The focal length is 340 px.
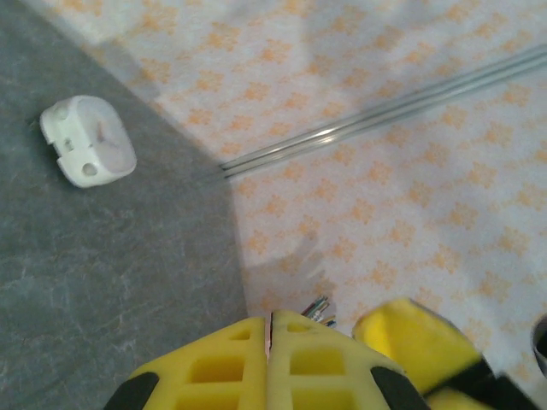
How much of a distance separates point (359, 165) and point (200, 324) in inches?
19.10

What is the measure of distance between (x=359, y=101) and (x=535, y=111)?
0.349 metres

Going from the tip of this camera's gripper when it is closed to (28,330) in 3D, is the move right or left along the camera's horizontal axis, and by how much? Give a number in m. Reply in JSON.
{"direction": "left", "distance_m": 0.193}

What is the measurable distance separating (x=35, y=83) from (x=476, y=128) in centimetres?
76.8

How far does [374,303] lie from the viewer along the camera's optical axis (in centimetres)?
67.3

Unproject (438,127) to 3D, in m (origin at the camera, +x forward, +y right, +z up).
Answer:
(0.727, 0.369, 0.170)

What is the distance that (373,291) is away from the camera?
0.680m

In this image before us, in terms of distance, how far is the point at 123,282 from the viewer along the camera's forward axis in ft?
1.249

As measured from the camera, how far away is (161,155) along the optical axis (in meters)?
0.549

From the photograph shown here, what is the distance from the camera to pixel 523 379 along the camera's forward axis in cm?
56.2

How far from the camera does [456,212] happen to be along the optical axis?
2.202 feet

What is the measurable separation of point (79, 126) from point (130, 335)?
0.225 metres

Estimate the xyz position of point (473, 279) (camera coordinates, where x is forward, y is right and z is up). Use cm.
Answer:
(62.9, 38.4, -14.0)

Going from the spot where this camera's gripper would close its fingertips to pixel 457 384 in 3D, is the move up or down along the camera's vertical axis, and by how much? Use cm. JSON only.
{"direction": "down", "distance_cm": 4.8}

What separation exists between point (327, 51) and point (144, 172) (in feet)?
1.211

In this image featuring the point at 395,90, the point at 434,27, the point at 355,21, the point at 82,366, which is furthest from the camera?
the point at 395,90

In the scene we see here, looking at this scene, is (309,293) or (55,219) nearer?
(55,219)

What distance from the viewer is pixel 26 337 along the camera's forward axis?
0.263 metres

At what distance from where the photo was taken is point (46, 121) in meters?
0.322

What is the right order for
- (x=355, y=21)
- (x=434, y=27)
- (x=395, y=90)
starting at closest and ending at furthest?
(x=355, y=21) → (x=434, y=27) → (x=395, y=90)

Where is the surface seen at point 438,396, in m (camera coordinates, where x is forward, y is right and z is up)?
(0.151, 0.077, -0.087)

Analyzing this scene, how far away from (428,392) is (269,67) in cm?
54.9

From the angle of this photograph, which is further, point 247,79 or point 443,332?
point 247,79

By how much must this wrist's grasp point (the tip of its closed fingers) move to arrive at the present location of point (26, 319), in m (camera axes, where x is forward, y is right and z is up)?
(0.173, -0.196, -0.056)

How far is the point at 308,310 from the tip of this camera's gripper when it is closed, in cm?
52.4

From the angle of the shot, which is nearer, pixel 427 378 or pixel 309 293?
pixel 427 378

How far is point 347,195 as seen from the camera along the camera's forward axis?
754mm
